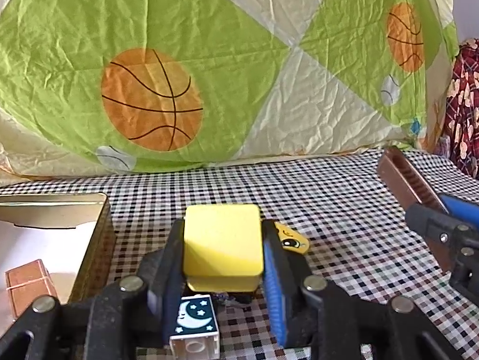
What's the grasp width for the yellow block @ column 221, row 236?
around 2.8 cm
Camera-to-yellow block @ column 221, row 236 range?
around 10.4 cm
